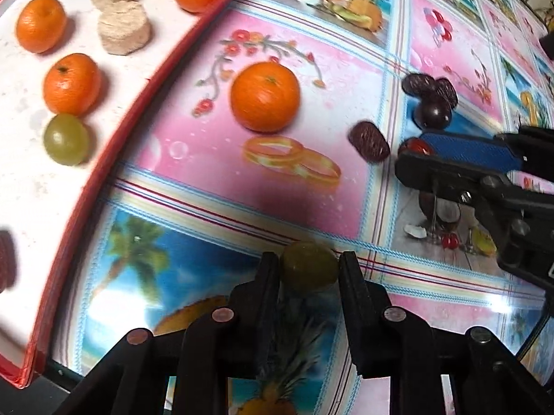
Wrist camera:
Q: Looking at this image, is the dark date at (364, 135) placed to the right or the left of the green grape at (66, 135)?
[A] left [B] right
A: [B]
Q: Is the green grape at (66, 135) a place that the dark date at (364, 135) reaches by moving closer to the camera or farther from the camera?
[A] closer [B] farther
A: [A]
